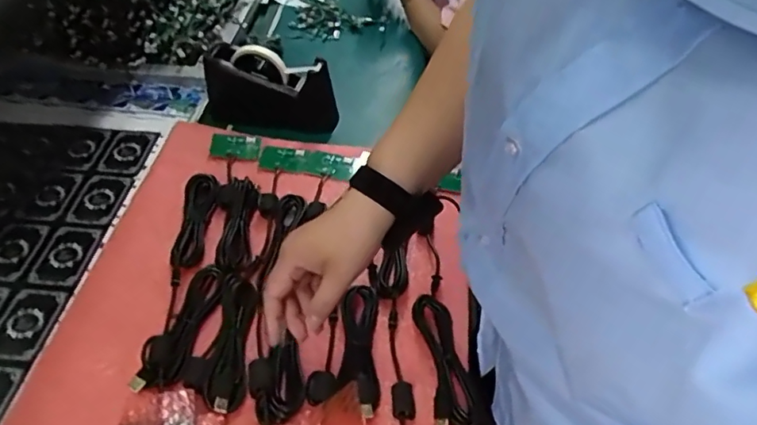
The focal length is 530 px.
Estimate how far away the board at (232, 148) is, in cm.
76.7
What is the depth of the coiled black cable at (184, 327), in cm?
55.8
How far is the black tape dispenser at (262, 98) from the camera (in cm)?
80.3
